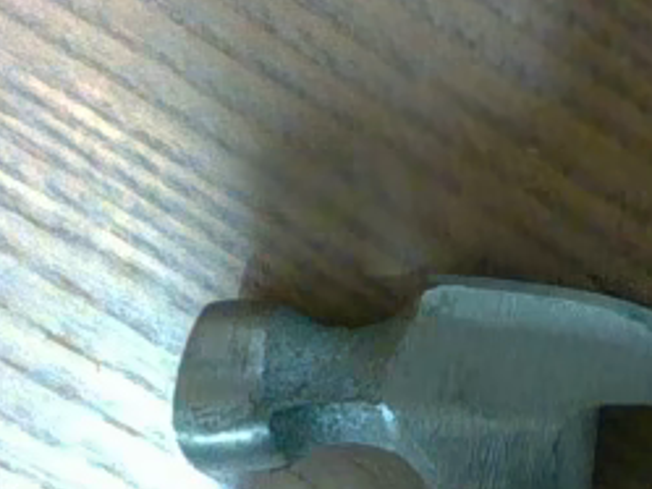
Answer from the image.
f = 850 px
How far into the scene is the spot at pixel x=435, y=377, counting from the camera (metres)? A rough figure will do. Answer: Looks like 0.08 m.
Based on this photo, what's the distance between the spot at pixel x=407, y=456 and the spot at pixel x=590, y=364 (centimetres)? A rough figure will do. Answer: That's roughly 2 cm.
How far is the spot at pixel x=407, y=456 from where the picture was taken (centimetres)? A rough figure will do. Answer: It's about 8 cm away.
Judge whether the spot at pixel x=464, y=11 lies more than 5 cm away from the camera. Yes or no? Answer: Yes.
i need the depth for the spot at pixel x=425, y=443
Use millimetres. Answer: It's roughly 79 mm from the lens.
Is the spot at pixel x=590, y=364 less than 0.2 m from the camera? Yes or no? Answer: Yes.
